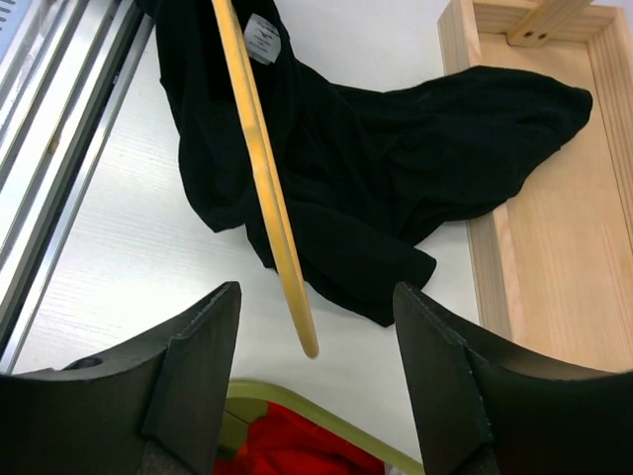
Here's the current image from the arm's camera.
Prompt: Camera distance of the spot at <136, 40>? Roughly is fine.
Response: ~42 cm

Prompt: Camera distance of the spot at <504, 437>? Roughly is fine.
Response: ~6 cm

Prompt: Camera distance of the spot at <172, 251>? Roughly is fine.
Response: ~38 cm

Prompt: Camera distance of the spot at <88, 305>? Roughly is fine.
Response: ~36 cm

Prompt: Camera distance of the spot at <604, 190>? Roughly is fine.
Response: ~49 cm

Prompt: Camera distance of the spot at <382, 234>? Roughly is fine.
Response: ~38 cm

